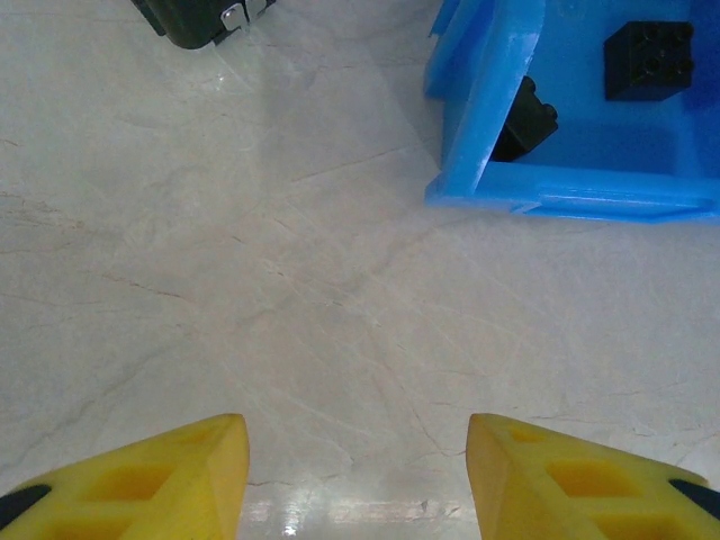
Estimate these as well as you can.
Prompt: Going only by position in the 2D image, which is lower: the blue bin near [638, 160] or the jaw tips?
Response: The jaw tips.

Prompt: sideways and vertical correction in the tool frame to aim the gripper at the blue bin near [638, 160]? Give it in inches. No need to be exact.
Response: Right: 6 in, up: 1 in.

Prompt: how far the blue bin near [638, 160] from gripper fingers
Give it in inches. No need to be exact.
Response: Roughly 9 in.

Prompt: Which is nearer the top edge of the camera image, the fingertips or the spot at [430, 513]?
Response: The fingertips.

